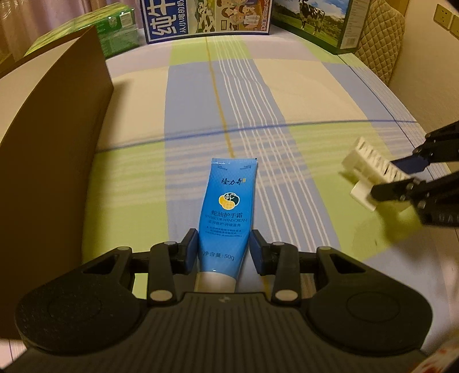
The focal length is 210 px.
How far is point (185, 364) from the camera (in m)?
0.035
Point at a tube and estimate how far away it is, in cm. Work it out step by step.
Position in the image: (225, 222)
Endpoints: (199, 222), (250, 227)
Size in pixels = sqrt((250 - 199)^2 + (227 - 222)^2) = 51 px
Physical size: about 3.9 cm
Distance from the camera = focal length * physical size / size in pixels = 210 * 3.9 / 51 = 16.1 cm
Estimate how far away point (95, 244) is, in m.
0.163
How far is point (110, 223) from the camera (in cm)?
17.5
